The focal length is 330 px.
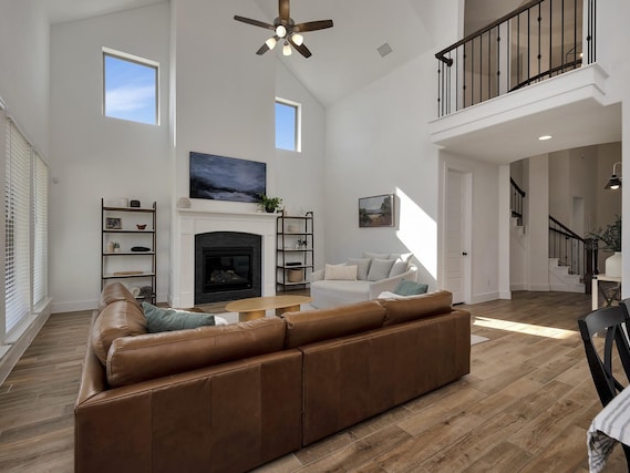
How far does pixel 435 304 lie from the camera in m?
2.58

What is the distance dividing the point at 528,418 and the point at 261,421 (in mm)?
1791

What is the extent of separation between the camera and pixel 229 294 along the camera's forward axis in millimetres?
5824

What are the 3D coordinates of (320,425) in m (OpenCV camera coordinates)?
(0.03, 1.07, 1.85)

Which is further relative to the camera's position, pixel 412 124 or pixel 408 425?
pixel 412 124

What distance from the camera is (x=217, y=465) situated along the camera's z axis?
1.50 metres

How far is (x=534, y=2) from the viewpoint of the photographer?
12.8 ft

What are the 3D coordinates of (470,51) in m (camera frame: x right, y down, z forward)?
(2.96, -3.55, 6.41)

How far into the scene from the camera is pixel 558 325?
14.7 feet

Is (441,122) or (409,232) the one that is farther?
(409,232)

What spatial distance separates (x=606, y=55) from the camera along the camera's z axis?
3766 mm

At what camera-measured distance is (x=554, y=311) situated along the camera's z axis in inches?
209

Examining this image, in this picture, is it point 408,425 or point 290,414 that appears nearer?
point 290,414

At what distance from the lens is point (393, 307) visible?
2.31 meters

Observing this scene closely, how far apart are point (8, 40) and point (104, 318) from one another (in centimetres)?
294

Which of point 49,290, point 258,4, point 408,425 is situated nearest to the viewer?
point 408,425

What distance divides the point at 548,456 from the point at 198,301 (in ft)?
16.0

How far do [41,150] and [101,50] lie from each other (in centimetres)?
218

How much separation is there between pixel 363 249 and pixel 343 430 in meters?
4.94

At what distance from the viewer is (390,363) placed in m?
2.16

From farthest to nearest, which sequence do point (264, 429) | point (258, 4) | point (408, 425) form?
point (258, 4) → point (408, 425) → point (264, 429)

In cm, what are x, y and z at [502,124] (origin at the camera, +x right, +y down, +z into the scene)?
(235, -141, 423)

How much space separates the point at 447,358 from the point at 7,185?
416 cm
